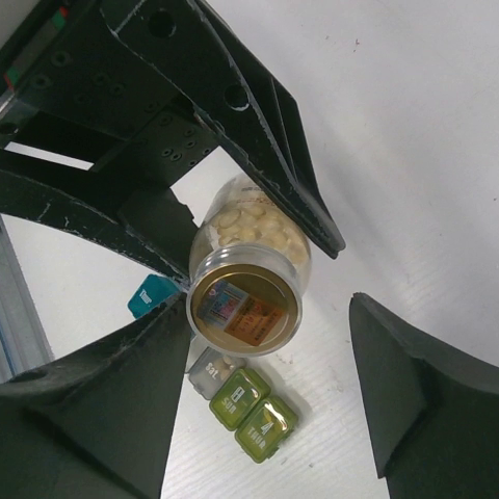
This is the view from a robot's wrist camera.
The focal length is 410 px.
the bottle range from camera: 13.5 cm
